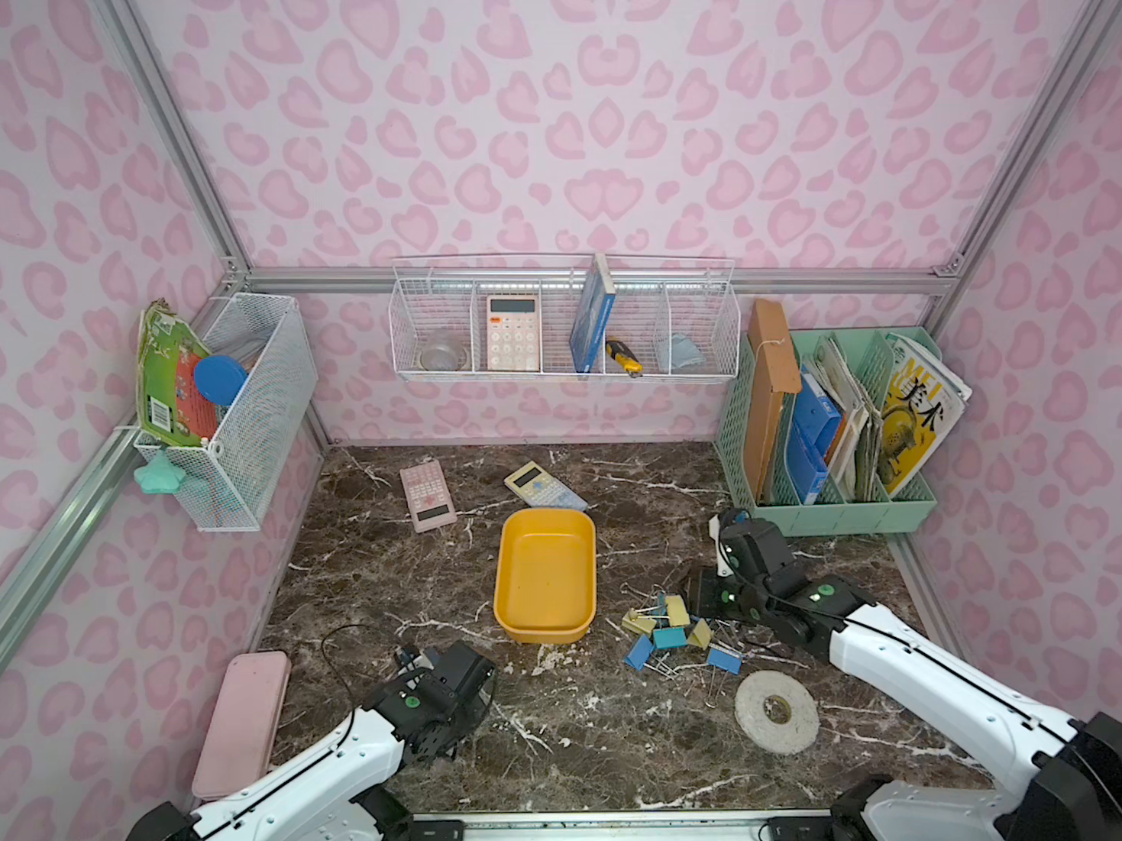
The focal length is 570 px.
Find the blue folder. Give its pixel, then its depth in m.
(815, 422), 0.984 m
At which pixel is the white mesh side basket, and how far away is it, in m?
(272, 338), 0.837 m
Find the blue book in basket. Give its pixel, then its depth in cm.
(593, 314), 88.8 cm
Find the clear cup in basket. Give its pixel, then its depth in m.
(435, 358), 0.980 m
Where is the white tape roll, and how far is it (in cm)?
(790, 737), 83.4 cm
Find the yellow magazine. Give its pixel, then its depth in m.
(926, 397), 0.990 m
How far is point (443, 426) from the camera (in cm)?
124.8
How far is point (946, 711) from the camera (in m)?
0.475
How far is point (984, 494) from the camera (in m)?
0.952
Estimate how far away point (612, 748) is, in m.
0.834
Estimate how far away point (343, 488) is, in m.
1.163
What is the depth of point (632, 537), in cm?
107.4
